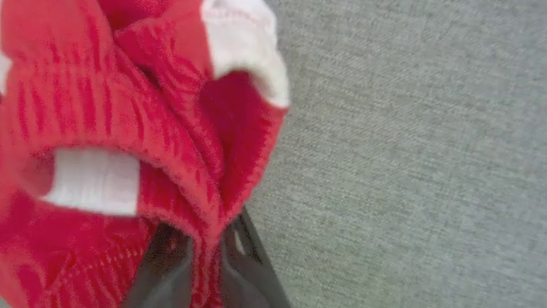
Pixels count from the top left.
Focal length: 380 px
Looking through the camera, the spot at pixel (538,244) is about 0.12 m away.
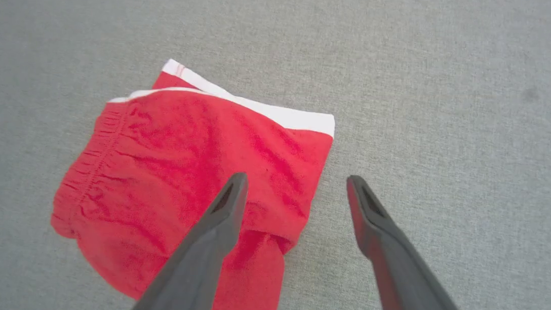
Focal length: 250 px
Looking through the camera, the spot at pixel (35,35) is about 0.26 m away.
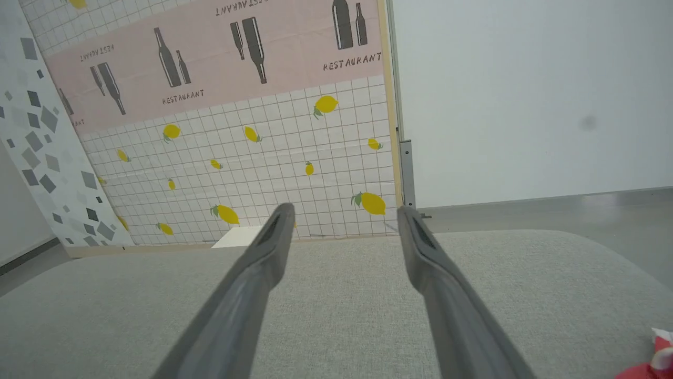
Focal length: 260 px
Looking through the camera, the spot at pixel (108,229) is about 1.12 m away.
